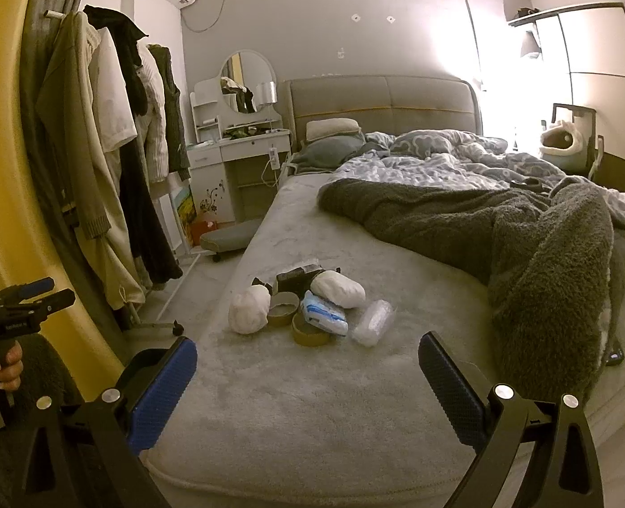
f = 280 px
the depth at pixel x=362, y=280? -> I'd estimate 43.5 cm.
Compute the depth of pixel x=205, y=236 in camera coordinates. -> Looks like 160.5 cm.
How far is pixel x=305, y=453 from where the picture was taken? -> Roughly 19.2 cm from the viewpoint.
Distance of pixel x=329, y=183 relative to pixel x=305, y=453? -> approx 63.4 cm
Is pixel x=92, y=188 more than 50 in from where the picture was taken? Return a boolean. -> False
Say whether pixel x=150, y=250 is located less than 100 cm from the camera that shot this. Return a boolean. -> True
